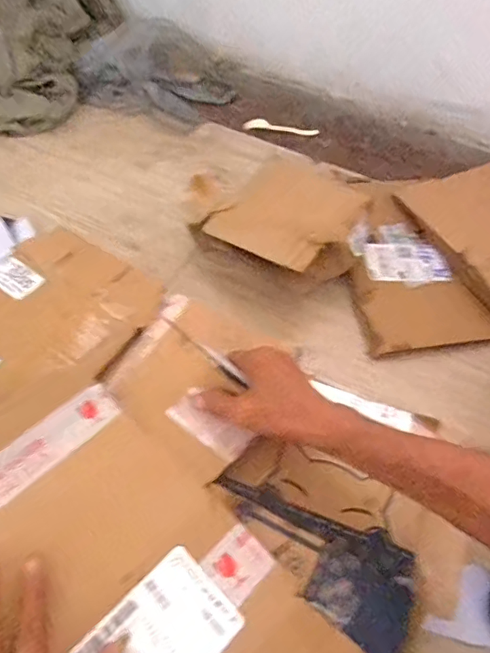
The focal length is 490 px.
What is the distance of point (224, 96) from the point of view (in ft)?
3.488

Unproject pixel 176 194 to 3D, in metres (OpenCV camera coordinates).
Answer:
(-0.120, -0.231, 0.857)

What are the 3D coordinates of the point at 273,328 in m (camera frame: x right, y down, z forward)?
(0.042, 0.003, 0.729)

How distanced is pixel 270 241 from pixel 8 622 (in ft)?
1.673

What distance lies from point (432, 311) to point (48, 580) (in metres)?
0.599

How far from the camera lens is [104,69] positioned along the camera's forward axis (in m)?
0.982

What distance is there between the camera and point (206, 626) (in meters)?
0.362

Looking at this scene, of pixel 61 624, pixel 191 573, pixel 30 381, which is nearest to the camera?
pixel 61 624

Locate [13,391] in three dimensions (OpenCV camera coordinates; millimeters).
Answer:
(-217, 61, 458)

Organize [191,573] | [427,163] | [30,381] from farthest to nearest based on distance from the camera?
1. [427,163]
2. [30,381]
3. [191,573]

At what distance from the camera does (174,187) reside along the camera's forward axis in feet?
2.891

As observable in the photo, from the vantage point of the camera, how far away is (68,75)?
3.185 feet

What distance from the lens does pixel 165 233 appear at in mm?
794

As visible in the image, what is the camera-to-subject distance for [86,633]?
0.344 meters

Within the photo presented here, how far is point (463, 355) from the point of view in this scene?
69.8 centimetres

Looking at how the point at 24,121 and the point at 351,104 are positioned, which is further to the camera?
the point at 351,104

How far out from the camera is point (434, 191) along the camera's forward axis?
2.908 ft

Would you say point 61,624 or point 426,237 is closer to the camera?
point 61,624

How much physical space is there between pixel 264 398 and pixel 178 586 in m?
0.160

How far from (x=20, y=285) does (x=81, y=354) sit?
115mm

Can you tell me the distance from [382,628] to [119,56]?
1.051m

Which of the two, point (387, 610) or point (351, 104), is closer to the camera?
point (387, 610)

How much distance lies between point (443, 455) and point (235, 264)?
0.472m
